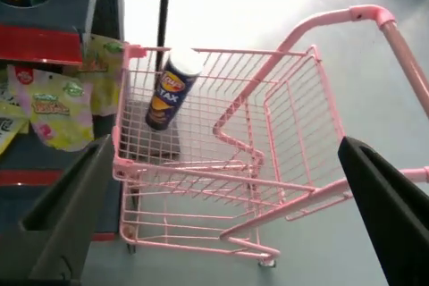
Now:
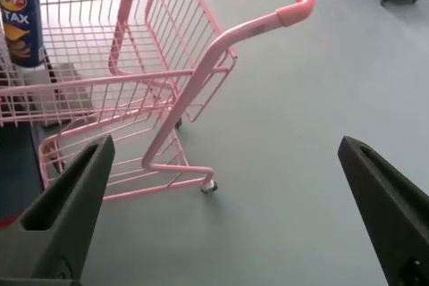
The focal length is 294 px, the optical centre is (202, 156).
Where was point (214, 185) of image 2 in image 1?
[273, 264]
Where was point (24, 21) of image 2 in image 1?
[173, 99]
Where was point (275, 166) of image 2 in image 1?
[340, 261]
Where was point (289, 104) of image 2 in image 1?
hidden
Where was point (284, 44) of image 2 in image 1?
[379, 132]
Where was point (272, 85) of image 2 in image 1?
hidden
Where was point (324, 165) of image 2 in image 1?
hidden
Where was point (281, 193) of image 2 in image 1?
out of view
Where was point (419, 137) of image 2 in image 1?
out of view
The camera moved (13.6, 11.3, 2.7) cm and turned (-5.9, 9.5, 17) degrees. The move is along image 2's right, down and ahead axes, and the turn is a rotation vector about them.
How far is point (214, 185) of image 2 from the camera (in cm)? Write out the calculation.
Same point in image 1: (273, 264)
Lens distortion: small
With the camera's turn undone = (273, 264) rotated by (5.9, -9.5, -17) degrees = (245, 212)
Disparity in x = 245 - 214 = 31 px
Pixels from centre = 245 - 202 = 43 px
Depth = (focal length * move right - pixels from centre * move ahead) / disparity = (294 * 13.6 - 43 * 2.7) / 31 = (3998.4 - 116.1) / 31 = 3882.3 / 31 = 125.2 cm
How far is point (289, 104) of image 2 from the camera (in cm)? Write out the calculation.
Same point in image 1: hidden, so can't triangulate
Depth: about 162.3 cm
